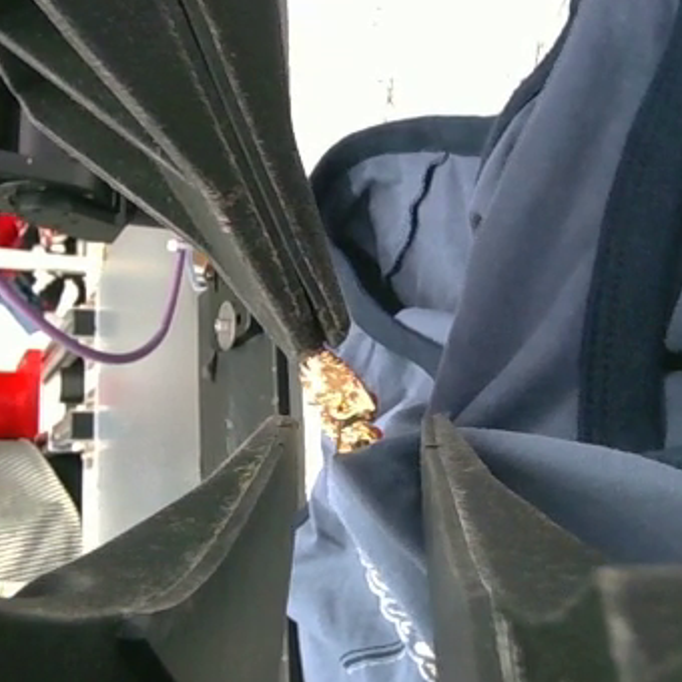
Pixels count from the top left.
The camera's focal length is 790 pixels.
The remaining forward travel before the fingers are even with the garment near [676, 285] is 3 centimeters.
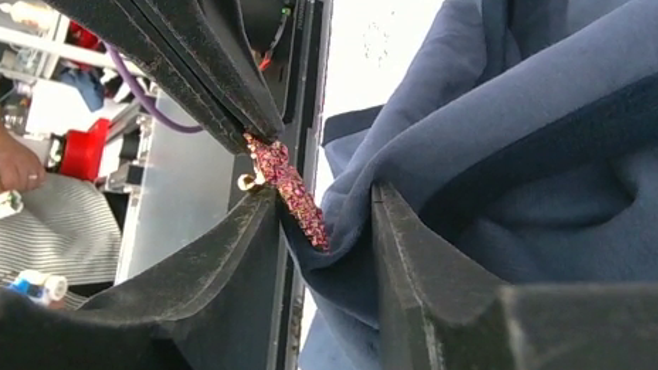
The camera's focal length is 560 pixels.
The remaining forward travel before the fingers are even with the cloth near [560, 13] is 11 centimeters.
